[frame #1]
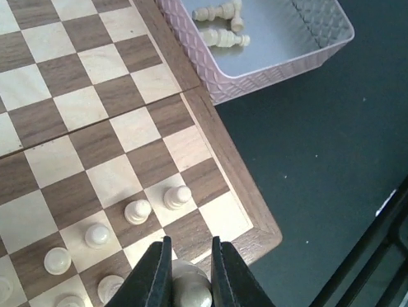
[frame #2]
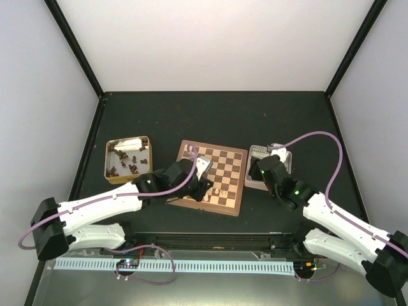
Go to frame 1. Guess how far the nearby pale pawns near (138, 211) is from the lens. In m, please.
0.198
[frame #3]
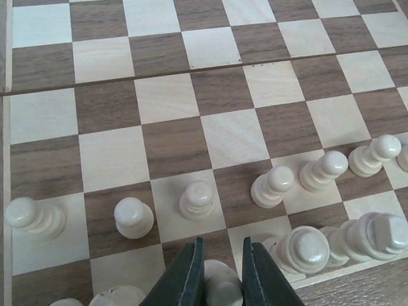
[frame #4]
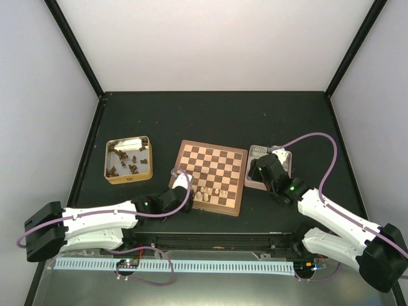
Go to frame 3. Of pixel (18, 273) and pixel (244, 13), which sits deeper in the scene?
pixel (244, 13)
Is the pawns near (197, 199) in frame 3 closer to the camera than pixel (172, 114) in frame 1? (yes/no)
yes
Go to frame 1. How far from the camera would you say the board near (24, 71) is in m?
0.223
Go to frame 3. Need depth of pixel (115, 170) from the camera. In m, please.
0.153
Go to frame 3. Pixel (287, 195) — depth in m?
0.154
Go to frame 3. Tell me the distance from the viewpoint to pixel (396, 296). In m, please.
0.140
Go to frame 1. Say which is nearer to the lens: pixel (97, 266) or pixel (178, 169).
pixel (97, 266)
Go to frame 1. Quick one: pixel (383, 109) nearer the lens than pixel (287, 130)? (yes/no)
no
